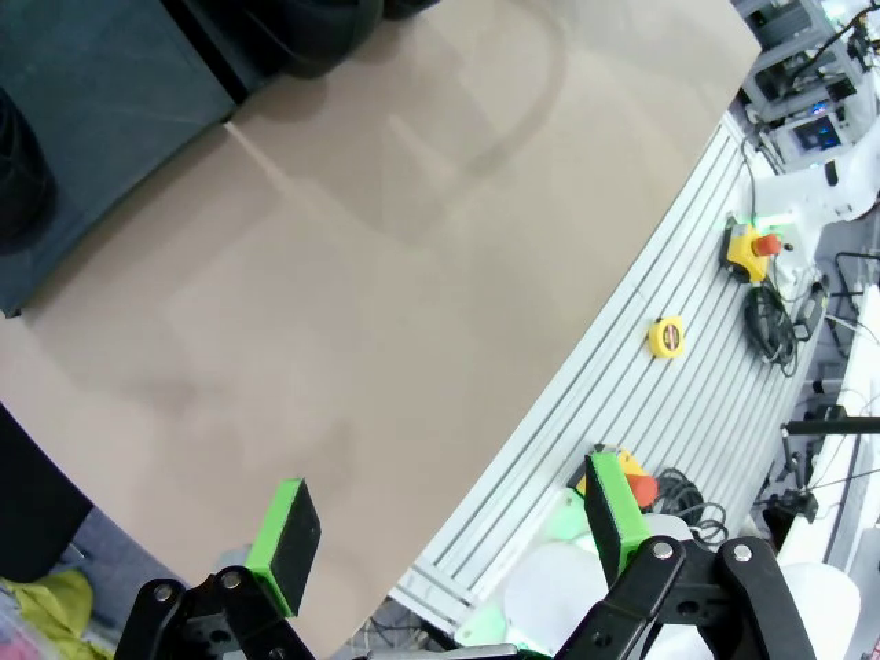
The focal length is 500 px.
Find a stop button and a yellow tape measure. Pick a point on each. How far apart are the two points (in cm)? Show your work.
Stop button: at (755, 248), depth ≈ 72.9 cm
Yellow tape measure: at (667, 337), depth ≈ 68.8 cm
Gap in the image plane ≈ 25.4 cm
Depth gap = 72.9 - 68.8 = 4.1 cm
Straight-line distance = √(gap in the image plane² + depth gap²) = √(25.4² + 4.1²) = 25.7 cm
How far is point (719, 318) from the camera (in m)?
0.776
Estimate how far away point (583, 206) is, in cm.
48.9
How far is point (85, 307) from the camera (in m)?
0.302
